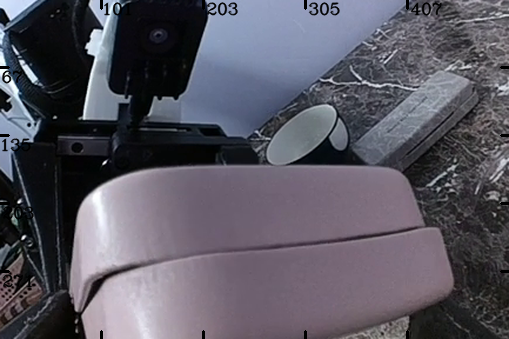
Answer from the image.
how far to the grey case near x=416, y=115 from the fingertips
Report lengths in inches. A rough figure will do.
About 16 inches
